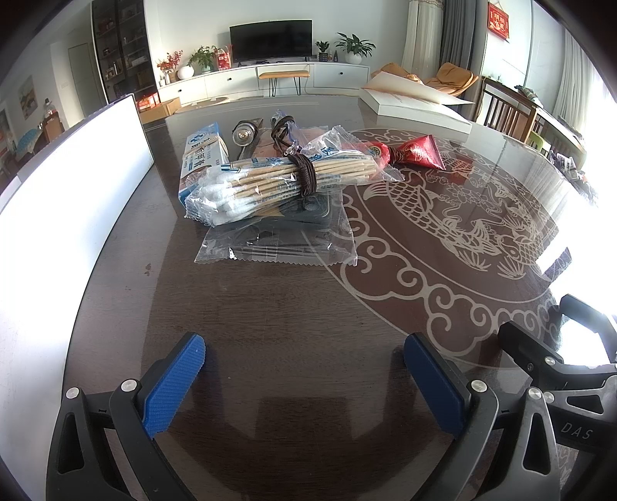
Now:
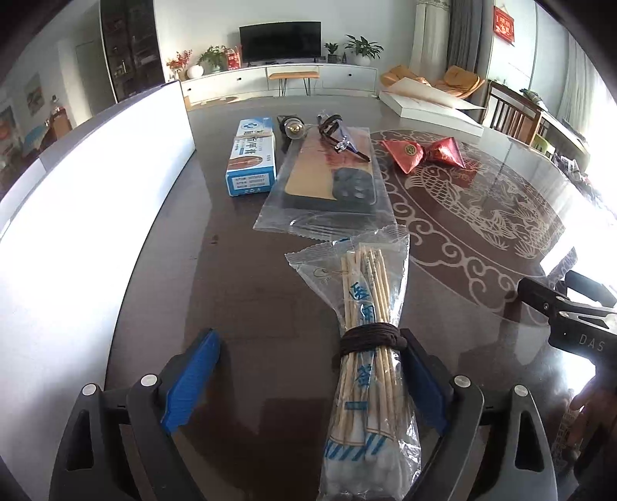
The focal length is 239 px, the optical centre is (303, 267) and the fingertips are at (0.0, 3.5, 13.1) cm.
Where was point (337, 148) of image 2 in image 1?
[286, 154]
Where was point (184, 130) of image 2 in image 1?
[139, 143]
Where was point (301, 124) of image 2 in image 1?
[252, 129]
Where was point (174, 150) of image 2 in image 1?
[129, 164]
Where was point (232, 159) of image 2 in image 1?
[182, 176]
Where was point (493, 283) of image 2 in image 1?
[463, 317]
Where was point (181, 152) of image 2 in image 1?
[138, 165]
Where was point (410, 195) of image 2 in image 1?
[368, 207]
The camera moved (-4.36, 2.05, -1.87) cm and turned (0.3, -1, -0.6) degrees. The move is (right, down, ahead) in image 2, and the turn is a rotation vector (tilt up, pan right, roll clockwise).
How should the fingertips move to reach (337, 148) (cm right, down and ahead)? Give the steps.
Match in image 1: (286, 154)
Lens distortion: too large to triangulate
Depth by eye ~ 19.4 cm
Right of the camera ~ 3.1 cm
Down from the camera ~ -10.8 cm
Offset = (right, down, depth) - fingertips = (3.1, -10.8, 19.4) - (0.0, 3.5, 13.1) = (3.1, -14.3, 6.3) cm
Is that point where the fingertips would close? no
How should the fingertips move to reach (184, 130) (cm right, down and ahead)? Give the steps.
Match in image 1: (139, 143)
Lens distortion: too large to triangulate
Depth by eye ~ 22.1 cm
Right of the camera ~ -14.0 cm
Down from the camera ~ -16.2 cm
Offset = (right, down, depth) - fingertips = (-14.0, -16.2, 22.1) - (0.0, 3.5, 13.1) = (-14.0, -19.7, 9.0) cm
Is that point where the fingertips would close? no
